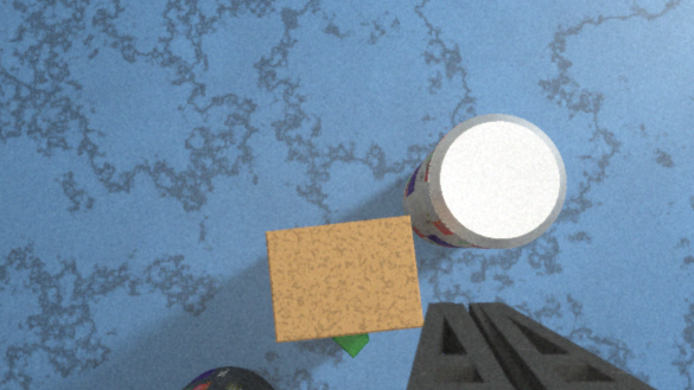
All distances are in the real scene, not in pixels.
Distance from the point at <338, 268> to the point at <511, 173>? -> 7.5 cm
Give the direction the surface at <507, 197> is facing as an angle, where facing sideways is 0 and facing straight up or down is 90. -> 90°
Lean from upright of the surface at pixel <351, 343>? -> 90°
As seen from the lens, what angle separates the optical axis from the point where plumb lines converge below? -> 4°
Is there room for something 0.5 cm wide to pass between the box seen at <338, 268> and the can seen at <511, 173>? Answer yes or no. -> yes
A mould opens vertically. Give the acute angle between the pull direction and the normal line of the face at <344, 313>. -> 0°
